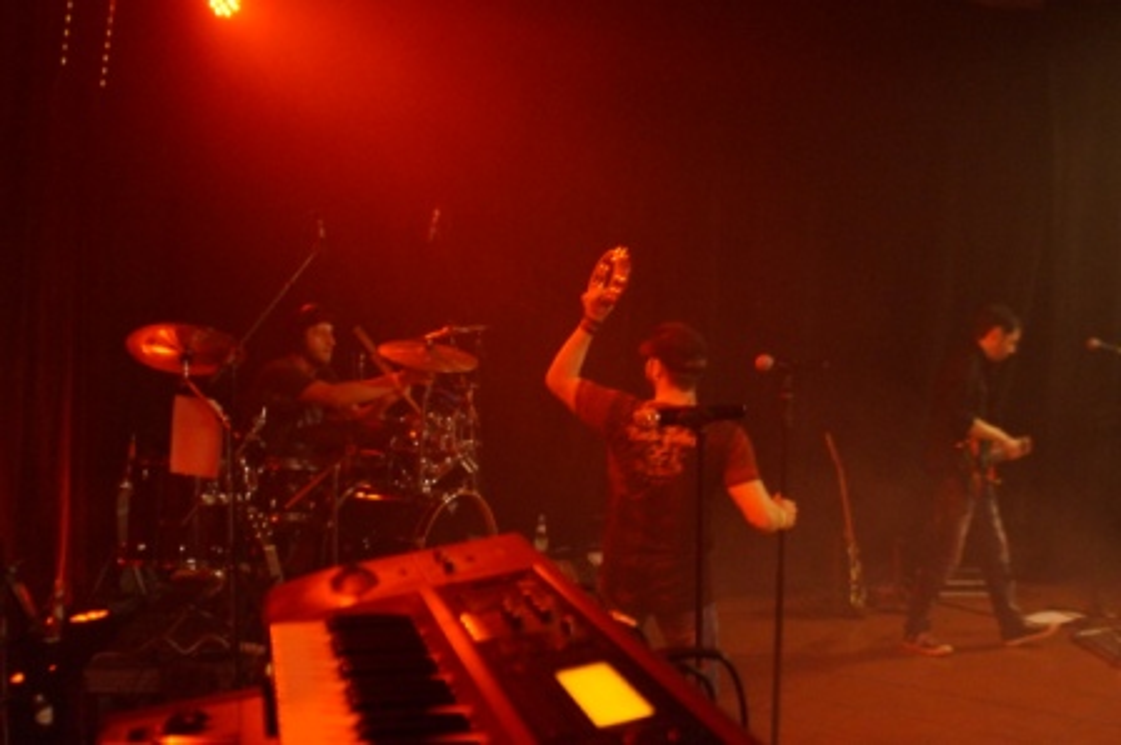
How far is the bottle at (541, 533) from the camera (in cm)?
685.5
